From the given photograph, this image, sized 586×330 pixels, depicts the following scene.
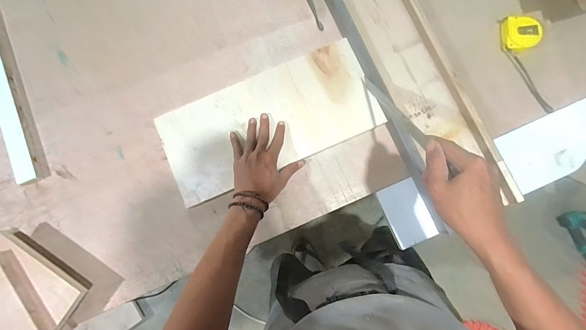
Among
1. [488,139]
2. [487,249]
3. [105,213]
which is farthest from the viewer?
[105,213]

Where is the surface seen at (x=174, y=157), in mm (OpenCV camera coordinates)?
(-230, -14, 579)

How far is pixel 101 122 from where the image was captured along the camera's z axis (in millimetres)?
612

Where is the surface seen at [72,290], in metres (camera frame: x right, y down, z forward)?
(-0.402, 0.228, 0.542)

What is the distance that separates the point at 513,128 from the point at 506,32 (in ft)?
0.674

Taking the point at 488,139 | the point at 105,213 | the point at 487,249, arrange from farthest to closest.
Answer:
the point at 105,213, the point at 488,139, the point at 487,249

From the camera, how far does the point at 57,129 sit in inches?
24.13

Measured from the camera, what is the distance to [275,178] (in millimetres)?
531

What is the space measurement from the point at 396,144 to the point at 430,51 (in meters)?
0.204

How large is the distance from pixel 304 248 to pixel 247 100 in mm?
1010

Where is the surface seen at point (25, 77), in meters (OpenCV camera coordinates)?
(-0.551, -0.180, 0.622)

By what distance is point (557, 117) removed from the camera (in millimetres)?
598

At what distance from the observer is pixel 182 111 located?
1.954 ft

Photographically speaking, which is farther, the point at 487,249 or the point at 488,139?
the point at 488,139

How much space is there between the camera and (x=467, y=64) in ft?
2.049

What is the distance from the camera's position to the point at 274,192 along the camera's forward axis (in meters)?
0.530

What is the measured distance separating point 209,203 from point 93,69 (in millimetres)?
371

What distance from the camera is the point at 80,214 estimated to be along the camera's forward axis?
607 millimetres

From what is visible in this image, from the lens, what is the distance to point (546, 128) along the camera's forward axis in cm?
59.4

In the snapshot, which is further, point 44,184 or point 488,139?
point 44,184

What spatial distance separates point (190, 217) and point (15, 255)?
31.0 cm

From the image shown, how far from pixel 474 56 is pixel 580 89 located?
8.94 inches

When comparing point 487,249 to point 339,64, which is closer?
point 487,249
